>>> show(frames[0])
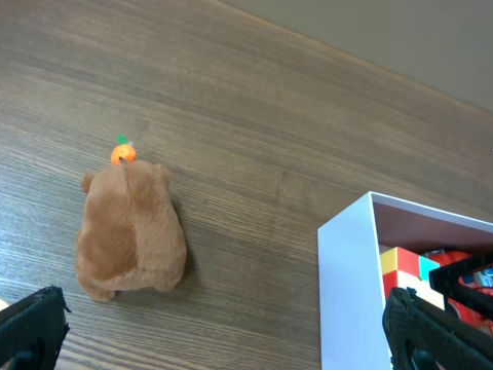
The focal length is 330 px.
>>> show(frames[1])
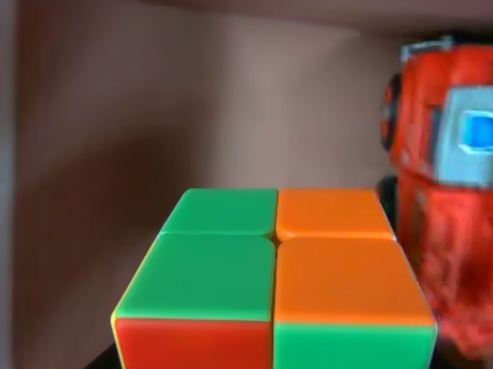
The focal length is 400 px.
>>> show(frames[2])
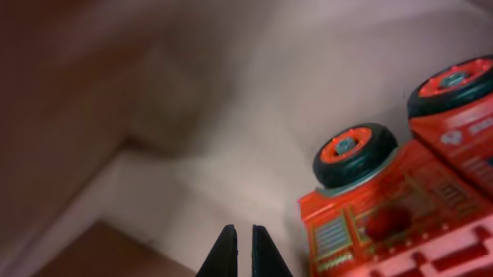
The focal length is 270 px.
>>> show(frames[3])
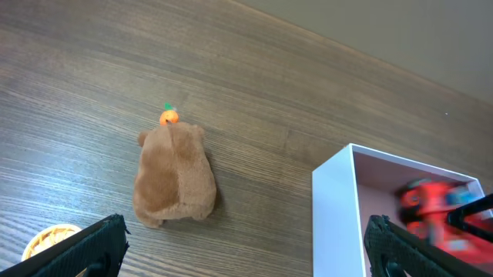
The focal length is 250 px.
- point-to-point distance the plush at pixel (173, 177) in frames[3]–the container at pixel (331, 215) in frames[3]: 18.8 centimeters
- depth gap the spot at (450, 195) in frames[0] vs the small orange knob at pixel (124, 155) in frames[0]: 18.8 centimeters
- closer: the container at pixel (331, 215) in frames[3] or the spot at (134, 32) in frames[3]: The container at pixel (331, 215) in frames[3]
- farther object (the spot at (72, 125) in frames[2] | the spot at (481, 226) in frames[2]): The spot at (72, 125) in frames[2]
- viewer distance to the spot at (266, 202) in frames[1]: 9.7 centimeters
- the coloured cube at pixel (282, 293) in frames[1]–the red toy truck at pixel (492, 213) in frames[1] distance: 8.1 centimeters
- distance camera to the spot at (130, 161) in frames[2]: 15.9 centimeters
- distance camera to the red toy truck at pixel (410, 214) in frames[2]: 7.1 centimeters
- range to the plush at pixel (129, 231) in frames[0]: 21.5 centimeters
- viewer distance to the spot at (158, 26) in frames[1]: 19.2 centimeters
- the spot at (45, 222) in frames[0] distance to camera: 28.0 centimeters
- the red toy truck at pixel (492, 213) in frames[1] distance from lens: 11.2 centimeters
